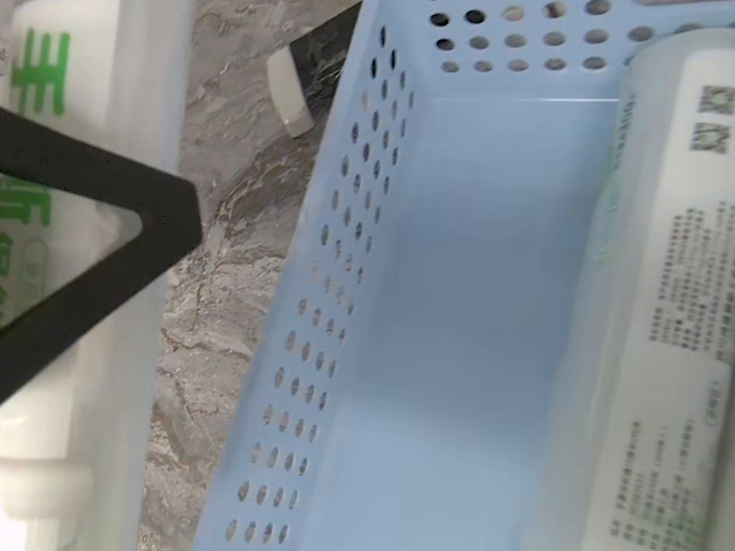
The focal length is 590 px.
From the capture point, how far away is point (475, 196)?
1.036ft

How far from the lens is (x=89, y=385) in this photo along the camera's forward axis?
4.75 inches

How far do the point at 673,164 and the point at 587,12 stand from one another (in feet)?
0.24

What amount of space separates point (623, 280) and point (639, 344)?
0.02 m

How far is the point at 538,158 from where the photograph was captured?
12.36 inches

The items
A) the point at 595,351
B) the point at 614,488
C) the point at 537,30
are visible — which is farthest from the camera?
the point at 537,30

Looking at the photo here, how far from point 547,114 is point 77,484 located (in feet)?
0.90

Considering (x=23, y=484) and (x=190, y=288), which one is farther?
(x=190, y=288)

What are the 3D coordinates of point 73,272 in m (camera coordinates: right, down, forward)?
(-0.065, -0.001, 0.119)

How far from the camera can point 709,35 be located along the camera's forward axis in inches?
10.29

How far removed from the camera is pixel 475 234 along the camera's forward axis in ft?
1.01

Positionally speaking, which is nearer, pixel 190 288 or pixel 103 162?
pixel 103 162

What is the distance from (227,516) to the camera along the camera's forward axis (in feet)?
0.70

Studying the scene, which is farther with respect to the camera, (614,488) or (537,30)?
(537,30)

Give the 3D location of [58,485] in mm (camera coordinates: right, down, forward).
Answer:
(-68, 43, 115)

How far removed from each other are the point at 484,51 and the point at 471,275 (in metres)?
0.10

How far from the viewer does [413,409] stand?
28.6 centimetres

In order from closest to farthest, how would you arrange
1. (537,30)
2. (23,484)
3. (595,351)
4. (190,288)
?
(23,484) → (595,351) → (537,30) → (190,288)

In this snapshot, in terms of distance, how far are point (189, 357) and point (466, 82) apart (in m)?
0.20

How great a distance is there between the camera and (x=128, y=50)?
13.4cm

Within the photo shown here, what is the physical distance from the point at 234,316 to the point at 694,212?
8.15 inches

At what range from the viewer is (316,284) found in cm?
24.9

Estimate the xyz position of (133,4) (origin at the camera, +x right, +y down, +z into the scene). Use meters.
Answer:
(-0.057, -0.061, 0.136)
